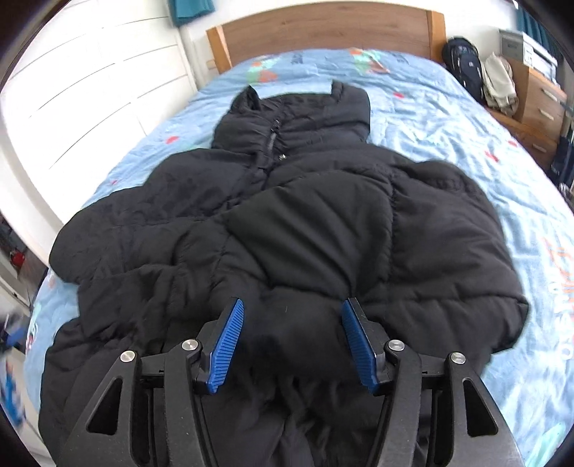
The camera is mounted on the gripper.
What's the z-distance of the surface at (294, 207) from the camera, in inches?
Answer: 6.5 in
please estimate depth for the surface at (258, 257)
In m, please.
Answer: 0.167 m
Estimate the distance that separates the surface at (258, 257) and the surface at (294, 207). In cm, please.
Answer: 4.6 cm
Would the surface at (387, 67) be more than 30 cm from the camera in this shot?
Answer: yes
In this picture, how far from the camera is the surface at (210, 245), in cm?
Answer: 18.2 cm
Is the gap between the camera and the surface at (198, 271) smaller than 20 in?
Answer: yes
